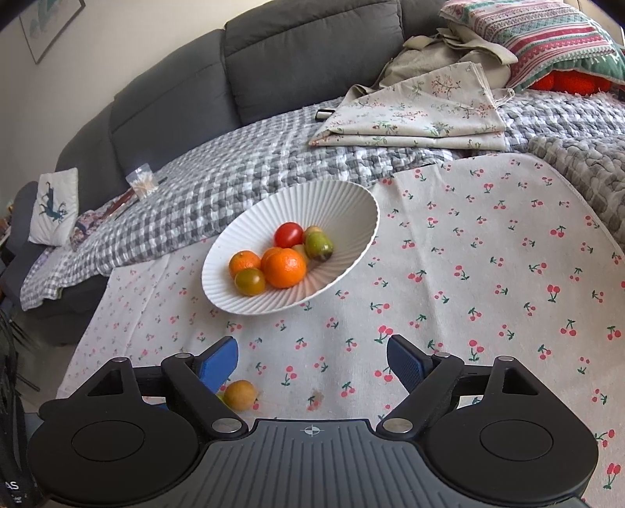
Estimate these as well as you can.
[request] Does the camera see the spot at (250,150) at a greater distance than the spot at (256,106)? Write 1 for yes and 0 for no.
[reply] 0
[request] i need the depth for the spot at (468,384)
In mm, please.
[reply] 79 mm
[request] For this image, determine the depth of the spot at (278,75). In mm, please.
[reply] 728 mm
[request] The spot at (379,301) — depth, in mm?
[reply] 263 mm
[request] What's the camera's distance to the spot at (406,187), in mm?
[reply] 345 mm
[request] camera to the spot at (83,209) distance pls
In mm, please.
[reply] 1033 mm
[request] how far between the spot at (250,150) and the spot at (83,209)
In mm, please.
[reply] 1074 mm
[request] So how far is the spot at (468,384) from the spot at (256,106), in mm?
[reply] 936 mm
